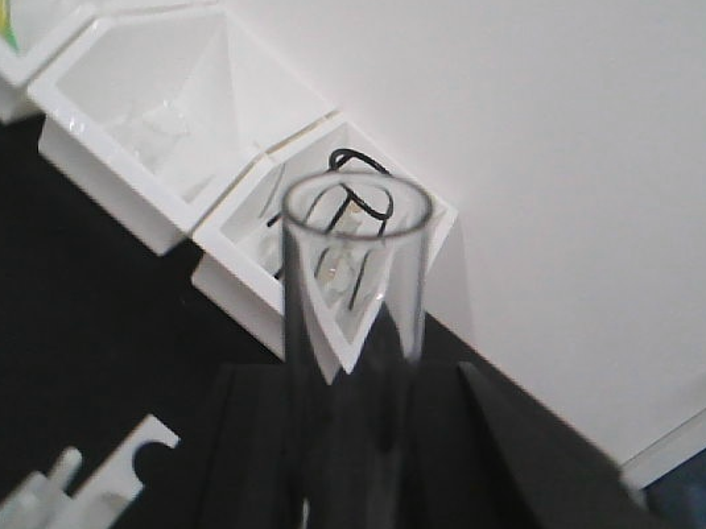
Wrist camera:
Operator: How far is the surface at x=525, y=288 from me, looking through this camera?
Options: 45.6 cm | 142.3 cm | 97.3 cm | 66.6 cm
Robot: 66.6 cm
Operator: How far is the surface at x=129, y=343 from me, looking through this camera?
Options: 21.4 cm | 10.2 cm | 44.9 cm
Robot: 44.9 cm
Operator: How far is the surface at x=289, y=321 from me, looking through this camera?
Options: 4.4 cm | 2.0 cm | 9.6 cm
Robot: 9.6 cm
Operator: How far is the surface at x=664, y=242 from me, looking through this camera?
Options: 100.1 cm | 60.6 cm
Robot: 60.6 cm
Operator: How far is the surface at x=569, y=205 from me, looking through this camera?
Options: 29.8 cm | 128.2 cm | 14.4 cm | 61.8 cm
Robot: 61.8 cm
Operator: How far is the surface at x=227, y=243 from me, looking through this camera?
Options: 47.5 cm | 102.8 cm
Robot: 47.5 cm
